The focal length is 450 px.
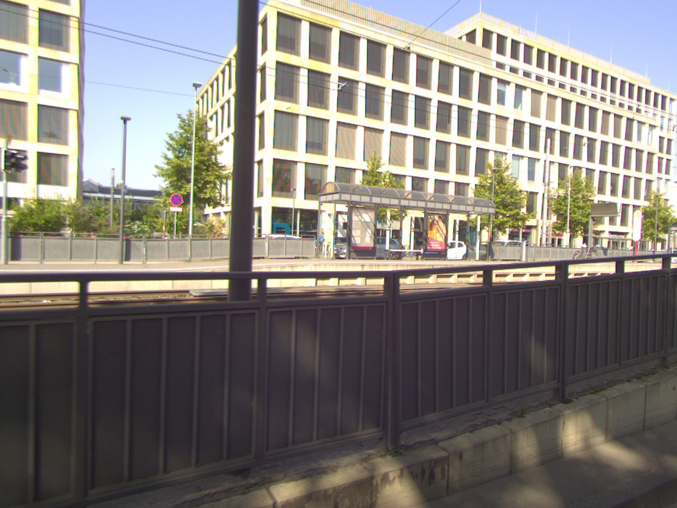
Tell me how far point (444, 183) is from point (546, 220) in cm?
1051

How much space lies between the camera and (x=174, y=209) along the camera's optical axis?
116ft

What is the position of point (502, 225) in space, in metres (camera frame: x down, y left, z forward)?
(-2.44, -14.68, 39.50)

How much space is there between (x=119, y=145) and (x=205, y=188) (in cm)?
1147

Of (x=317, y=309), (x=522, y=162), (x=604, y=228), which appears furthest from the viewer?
(x=604, y=228)

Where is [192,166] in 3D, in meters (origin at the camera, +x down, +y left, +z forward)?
(-4.78, 8.24, 26.05)

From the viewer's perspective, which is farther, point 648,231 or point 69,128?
point 648,231

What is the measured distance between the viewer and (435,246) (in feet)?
70.7

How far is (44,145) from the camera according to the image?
38.4m

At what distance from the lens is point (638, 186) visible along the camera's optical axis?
201 ft

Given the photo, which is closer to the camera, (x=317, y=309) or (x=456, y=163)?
(x=317, y=309)

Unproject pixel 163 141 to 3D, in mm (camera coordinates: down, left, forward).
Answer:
(-6145, 9895, 26247)

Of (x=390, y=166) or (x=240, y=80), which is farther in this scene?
(x=390, y=166)

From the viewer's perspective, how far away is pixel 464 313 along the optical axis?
266 cm

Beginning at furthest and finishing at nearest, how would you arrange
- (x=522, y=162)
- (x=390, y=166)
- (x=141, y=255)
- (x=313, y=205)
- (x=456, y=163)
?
1. (x=522, y=162)
2. (x=456, y=163)
3. (x=390, y=166)
4. (x=313, y=205)
5. (x=141, y=255)

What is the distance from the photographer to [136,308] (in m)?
8.21

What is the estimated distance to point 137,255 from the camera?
15.7 m

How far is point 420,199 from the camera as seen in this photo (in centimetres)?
1892

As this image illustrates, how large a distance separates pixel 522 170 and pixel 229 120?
174 ft

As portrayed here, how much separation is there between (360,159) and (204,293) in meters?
30.8

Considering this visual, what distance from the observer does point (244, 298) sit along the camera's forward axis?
10.4m

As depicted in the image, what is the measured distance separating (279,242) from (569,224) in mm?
37454

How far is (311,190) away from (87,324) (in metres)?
34.0
